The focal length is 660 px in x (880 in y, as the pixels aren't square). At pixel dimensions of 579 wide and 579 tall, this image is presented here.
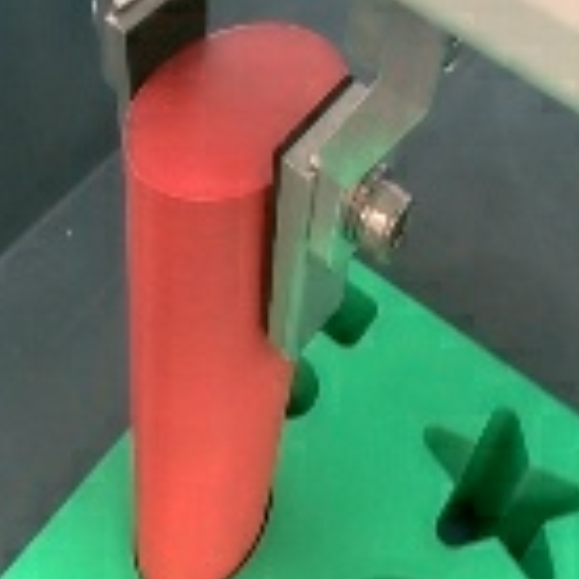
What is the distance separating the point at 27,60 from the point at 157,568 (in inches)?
9.35

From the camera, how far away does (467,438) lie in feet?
0.819

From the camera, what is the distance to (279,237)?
0.120 m

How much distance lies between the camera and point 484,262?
341 millimetres

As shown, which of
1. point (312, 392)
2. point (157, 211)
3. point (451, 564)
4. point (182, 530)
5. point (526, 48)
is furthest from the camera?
point (312, 392)

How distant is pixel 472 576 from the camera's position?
0.715 ft

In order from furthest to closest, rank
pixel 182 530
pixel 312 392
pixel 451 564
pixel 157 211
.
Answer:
pixel 312 392 > pixel 451 564 > pixel 182 530 > pixel 157 211

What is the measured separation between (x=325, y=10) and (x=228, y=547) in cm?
25.0

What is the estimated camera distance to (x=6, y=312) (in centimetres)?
31.8

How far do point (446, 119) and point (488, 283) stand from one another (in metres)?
0.064

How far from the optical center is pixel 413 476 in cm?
23.6

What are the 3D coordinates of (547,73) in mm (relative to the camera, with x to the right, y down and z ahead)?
(28, -18, 80)

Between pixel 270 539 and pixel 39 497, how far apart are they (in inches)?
4.37

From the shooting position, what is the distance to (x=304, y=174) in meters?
0.111

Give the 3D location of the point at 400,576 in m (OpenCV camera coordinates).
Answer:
(0.036, 0.070, 0.214)

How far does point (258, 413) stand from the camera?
0.150 meters

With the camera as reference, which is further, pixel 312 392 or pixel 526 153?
pixel 526 153

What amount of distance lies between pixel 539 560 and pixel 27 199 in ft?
0.929

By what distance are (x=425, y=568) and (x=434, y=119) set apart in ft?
0.618

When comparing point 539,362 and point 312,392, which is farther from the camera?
point 539,362

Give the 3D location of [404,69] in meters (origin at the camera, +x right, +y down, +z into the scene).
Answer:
(0.017, -0.025, 0.109)

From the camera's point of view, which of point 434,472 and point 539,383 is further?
point 539,383

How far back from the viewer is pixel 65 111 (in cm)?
36.7
